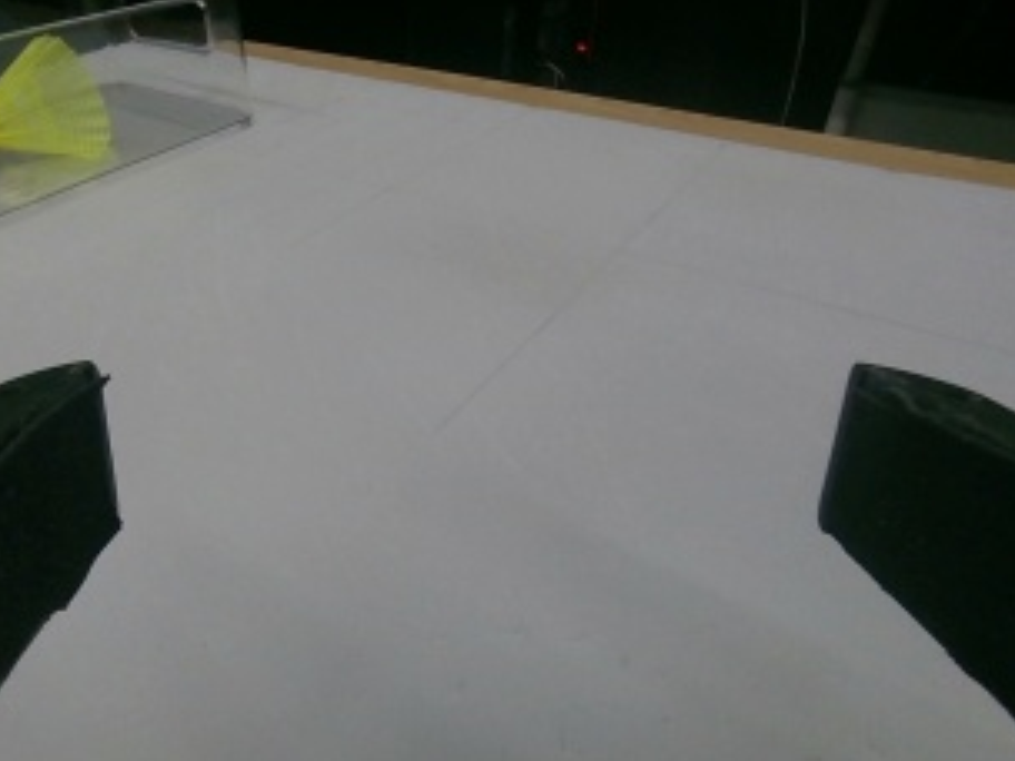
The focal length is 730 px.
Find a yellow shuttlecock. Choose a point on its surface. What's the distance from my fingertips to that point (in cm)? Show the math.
Where the fingertips would meet: pixel (462, 409), depth ≈ 11.2 cm
Yellow shuttlecock: pixel (41, 111), depth ≈ 33.7 cm
Forward = object depth - fingertip depth = 33.7 - 11.2 = 22.5 cm
Right of the fingertips ≈ -17.9 cm
Down from the fingertips ≈ -12.6 cm
Straight-line distance = √(forward² + right² + down²) = √(22.5² + (-17.9)² + (-12.6)²) = 31.4 cm
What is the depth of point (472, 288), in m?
0.282
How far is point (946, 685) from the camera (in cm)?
15.1
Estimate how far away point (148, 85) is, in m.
0.378
